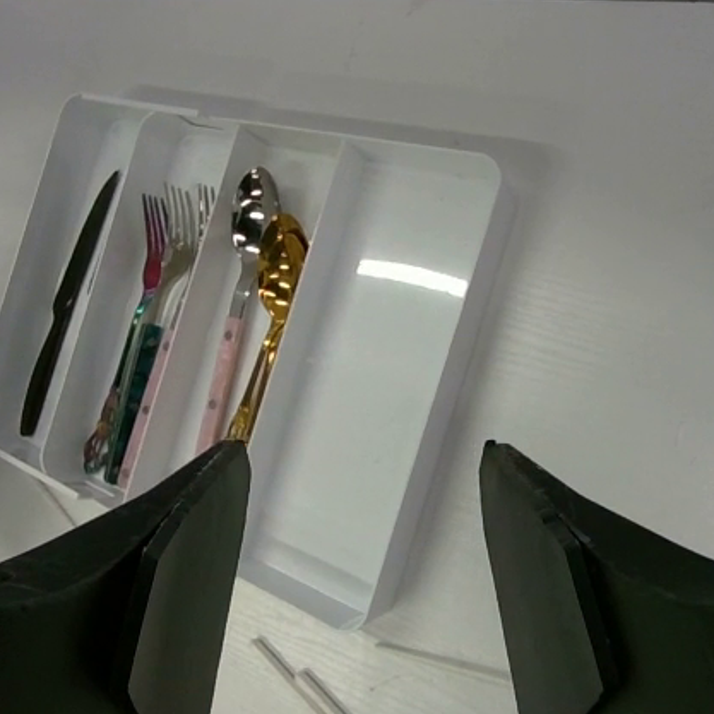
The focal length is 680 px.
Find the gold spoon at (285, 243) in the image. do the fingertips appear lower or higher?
Lower
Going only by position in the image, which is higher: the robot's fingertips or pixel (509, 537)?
The robot's fingertips
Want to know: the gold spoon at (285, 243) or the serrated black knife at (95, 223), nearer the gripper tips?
The gold spoon
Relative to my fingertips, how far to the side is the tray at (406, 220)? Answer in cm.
Right: 2.6 cm
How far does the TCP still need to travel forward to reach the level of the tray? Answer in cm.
24.7 cm
